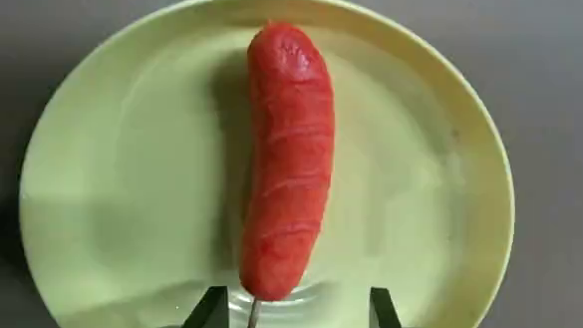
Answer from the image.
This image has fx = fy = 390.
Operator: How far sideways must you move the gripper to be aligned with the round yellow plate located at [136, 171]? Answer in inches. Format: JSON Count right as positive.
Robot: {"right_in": -2.5}
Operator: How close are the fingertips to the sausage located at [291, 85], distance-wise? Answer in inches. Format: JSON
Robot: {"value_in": 3.5}
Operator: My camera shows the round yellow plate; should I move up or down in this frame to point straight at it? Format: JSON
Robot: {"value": "up"}
